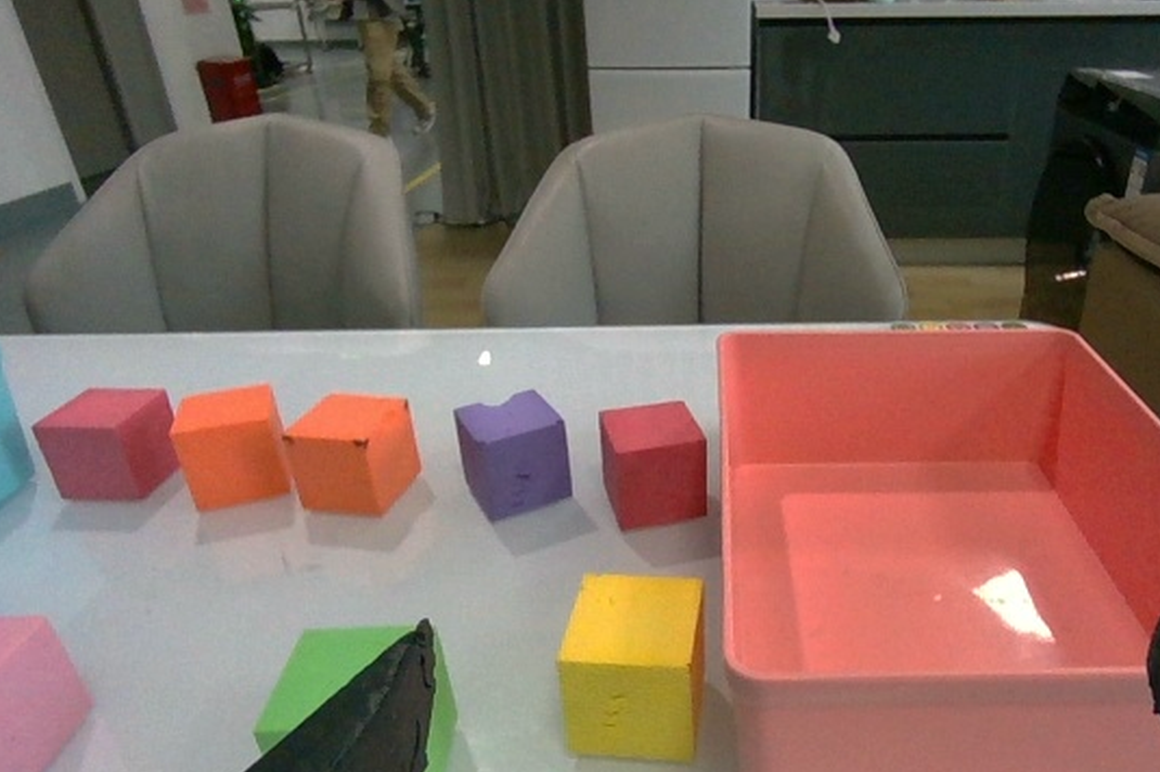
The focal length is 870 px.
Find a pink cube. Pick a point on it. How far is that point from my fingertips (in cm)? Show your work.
Where the fingertips would meet: pixel (754, 642), depth ≈ 10.0 cm
Pink cube: pixel (105, 443), depth ≈ 58.9 cm
Forward = object depth - fingertip depth = 58.9 - 10.0 = 48.9 cm
Right of the fingertips ≈ -40.8 cm
Down from the fingertips ≈ -2.6 cm
Straight-line distance = √(forward² + right² + down²) = √(48.9² + (-40.8)² + (-2.6)²) = 63.7 cm
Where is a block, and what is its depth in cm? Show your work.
Location: (634, 634)
Opposite edges: (627, 756), (634, 576)
Span in the image = √((634 - 627)² + (756 - 576)²) = 180 px
Physical span ≈ 8.4 cm
Depth = focal length · physical span / span in the image = 870 · 8.4 / 180 = 40.6 cm
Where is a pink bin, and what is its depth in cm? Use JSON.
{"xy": [968, 525], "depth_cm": 56.5}
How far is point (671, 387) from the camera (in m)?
0.760
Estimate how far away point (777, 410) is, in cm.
61.5
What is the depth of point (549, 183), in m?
1.004
